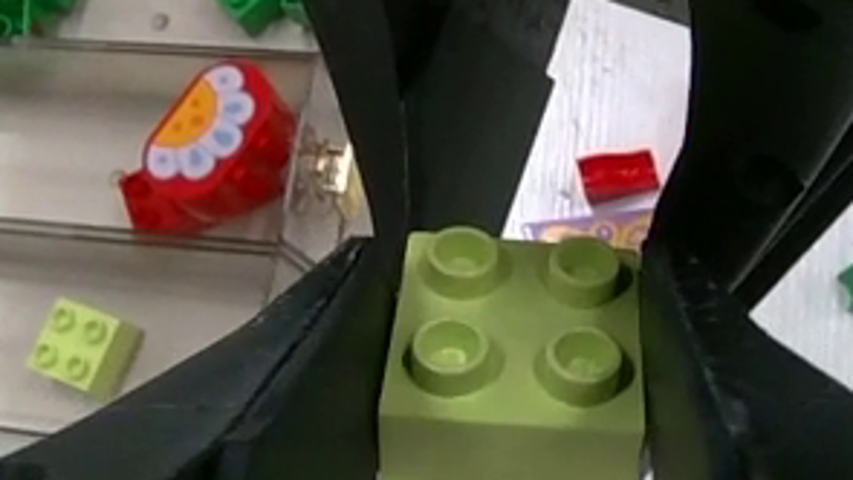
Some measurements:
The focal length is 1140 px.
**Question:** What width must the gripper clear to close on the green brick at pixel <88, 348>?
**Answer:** Somewhere near 3.8 cm.

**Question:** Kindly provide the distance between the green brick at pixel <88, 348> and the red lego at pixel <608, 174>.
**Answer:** I get 22.8 cm.

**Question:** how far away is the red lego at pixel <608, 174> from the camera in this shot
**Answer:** Looks like 47.2 cm.

